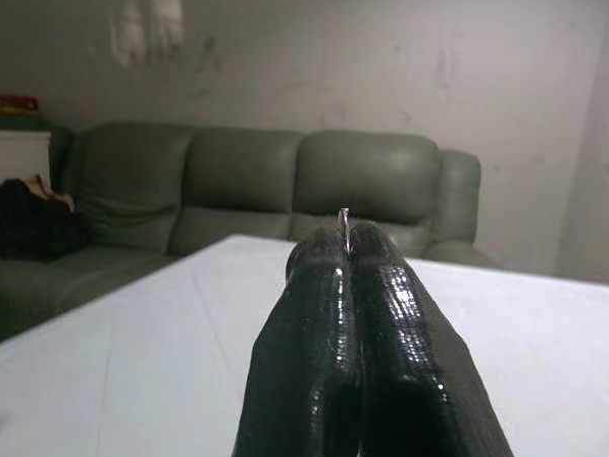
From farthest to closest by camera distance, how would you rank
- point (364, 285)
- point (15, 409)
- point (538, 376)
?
point (538, 376)
point (15, 409)
point (364, 285)

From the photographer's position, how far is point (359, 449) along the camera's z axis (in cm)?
6.6

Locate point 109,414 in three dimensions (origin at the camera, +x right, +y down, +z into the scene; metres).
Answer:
(-0.154, 0.147, 0.329)

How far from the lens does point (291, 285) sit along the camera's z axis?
0.242 feet

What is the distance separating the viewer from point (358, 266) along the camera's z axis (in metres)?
0.078

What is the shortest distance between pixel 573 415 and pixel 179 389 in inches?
13.65

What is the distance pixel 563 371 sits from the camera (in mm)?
432

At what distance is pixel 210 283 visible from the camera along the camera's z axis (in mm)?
615

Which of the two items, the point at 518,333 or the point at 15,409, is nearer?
the point at 15,409

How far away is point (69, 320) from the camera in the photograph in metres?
0.480

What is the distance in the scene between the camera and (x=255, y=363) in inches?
2.57

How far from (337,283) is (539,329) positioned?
55.5 centimetres

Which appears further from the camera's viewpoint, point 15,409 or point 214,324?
point 214,324

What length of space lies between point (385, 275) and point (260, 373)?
0.026 metres

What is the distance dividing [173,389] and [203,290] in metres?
0.230

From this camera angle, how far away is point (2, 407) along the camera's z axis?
0.332 metres

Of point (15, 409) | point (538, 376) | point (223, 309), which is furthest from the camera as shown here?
point (223, 309)

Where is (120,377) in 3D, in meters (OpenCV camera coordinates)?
(-0.166, 0.135, 0.377)

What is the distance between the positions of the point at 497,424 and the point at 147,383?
0.368m

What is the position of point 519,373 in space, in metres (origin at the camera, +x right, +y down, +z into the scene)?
(0.220, 0.149, 0.422)

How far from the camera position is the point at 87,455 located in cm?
28.8

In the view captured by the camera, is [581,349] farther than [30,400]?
Yes
